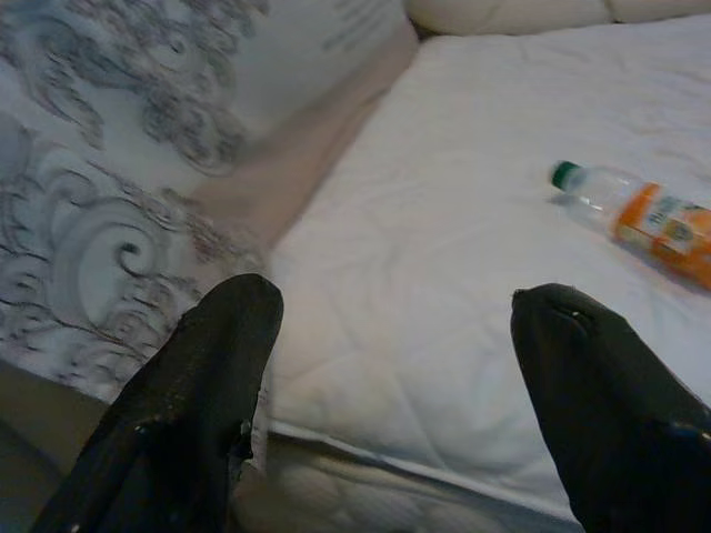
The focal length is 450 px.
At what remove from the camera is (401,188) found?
563 millimetres

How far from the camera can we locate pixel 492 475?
1.044 ft

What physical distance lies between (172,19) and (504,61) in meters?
0.71

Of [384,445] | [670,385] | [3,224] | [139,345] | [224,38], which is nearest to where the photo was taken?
[670,385]

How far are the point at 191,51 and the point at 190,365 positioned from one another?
0.46m

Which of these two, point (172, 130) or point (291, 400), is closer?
point (291, 400)

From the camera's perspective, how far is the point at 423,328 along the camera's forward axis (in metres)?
0.37

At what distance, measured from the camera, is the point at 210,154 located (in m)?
0.46

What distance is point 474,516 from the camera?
34.1cm

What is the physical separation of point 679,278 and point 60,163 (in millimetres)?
467

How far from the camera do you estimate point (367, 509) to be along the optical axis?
1.222 ft

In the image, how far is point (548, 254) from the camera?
1.402 feet

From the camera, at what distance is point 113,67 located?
363 mm

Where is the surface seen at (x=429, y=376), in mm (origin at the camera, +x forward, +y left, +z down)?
(344, -54, 85)

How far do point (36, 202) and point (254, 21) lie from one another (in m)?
0.39

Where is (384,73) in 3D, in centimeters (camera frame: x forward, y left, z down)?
(87.1, -5.0, -36.9)

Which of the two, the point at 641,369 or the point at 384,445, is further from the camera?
the point at 384,445

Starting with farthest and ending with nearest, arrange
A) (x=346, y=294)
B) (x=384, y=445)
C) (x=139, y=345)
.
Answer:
(x=346, y=294) > (x=384, y=445) > (x=139, y=345)

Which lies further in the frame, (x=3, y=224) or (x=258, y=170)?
(x=258, y=170)

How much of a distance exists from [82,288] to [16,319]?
33 millimetres

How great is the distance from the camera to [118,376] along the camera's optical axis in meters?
0.25

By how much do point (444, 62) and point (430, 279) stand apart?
71.7 centimetres

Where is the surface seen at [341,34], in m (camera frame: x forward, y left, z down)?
(0.733, 0.028, -0.374)
